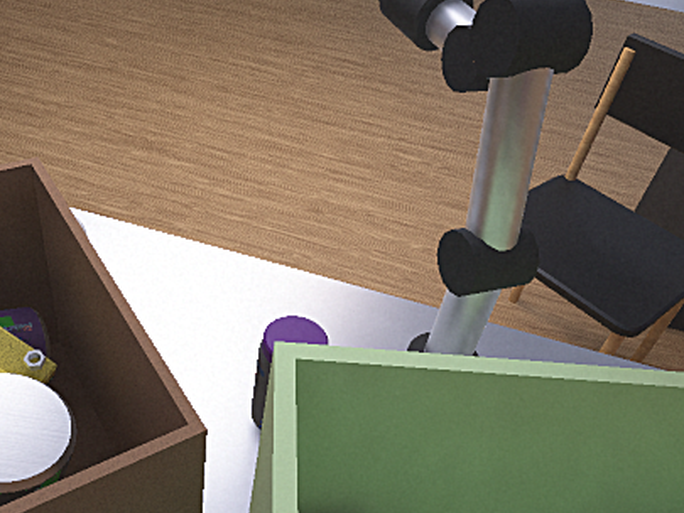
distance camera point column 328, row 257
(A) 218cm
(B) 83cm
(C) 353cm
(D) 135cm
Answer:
A
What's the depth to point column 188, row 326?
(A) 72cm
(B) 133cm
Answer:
A
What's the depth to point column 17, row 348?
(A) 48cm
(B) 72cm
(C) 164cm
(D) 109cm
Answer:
A
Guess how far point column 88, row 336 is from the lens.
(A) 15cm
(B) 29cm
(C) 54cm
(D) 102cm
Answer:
C
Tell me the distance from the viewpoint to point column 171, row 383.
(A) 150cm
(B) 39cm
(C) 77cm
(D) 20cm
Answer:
B
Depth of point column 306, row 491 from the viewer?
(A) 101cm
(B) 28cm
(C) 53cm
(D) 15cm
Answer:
C
